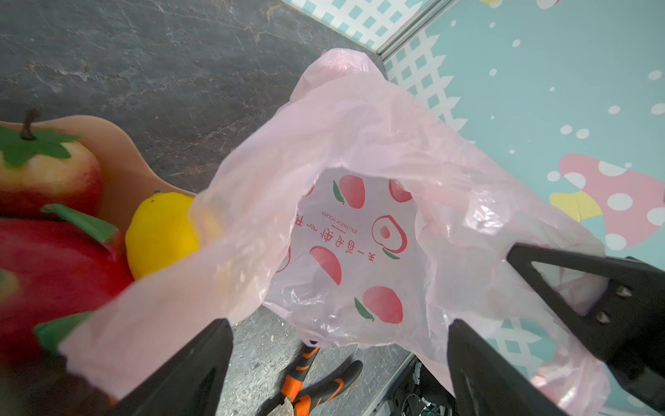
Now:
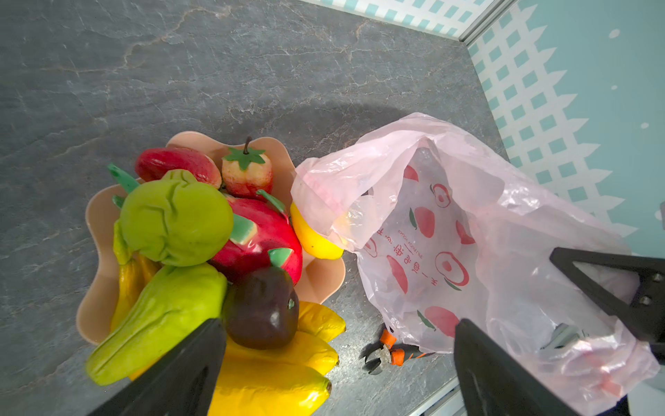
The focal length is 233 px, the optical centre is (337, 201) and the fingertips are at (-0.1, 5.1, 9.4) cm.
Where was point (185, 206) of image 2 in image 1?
out of view
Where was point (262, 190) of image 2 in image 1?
[58, 204]
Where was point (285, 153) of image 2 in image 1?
[128, 145]
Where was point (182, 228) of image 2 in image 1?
out of view
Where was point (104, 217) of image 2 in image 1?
out of view
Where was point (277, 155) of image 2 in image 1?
[111, 147]
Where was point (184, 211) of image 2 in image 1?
out of view
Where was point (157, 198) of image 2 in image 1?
out of view
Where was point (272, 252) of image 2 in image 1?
[43, 330]
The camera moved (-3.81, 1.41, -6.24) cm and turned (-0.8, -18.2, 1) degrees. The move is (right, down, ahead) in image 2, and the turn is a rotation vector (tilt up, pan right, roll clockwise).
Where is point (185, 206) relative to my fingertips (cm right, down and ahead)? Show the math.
Same point in image 1: out of view, so can't triangulate
Estimated depth ≈ 15.5 cm
Right of the camera = (x - centre x) * depth / focal length = (185 - 337) * 15.5 / 233 = -10.1 cm
Down from the camera = (y - centre y) * depth / focal length = (206 - 201) * 15.5 / 233 = 0.3 cm
From the fingertips = (right, down, depth) - fingertips = (-10.1, 0.3, 15.5) - (-0.1, 5.1, 9.4) = (-10.0, -4.8, 6.1) cm
Would closing now pinch that exact spot? no
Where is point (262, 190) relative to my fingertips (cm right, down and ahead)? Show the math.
Same point in image 1: (58, 204)
Lens distortion: small
Corrected for the turn = (58, 204) rotated by (0.8, 18.2, -1) degrees = (192, 204)
Shift in x = 192 - 262 = -70 px
Pixels from centre = 192 - 337 = -145 px
Depth = (focal length * move right - pixels from centre * move ahead) / shift = (233 * (-3.81) - (-145) * (-6.24)) / (-70) = (-887.73 - 904.8) / (-70) = -1792.53 / (-70) = 25.6 cm
Right of the camera = (x - centre x) * depth / focal length = (262 - 337) * 25.6 / 233 = -8.2 cm
Down from the camera = (y - centre y) * depth / focal length = (190 - 201) * 25.6 / 233 = -1.2 cm
From the fingertips = (right, down, depth) - fingertips = (-8.2, -1.2, 25.6) - (-0.1, 5.1, 9.4) = (-8.1, -6.3, 16.2) cm
Would closing now pinch that exact spot? no
